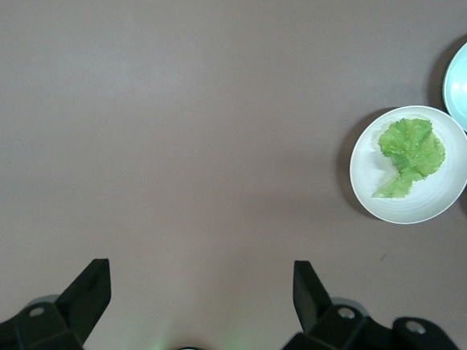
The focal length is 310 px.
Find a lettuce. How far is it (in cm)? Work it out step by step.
Position in the image: (411, 156)
Edge pixels: (408, 192), (414, 118)
Size in the image = √((414 - 408)² + (192 - 118)²) = 74 px
Physical size ≈ 14.2 cm
Depth = focal length · physical size / size in the image = 310 · 14.2 / 74 = 59.5 cm
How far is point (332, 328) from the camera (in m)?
0.096
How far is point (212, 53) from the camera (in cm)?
58.2
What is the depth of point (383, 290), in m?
0.651
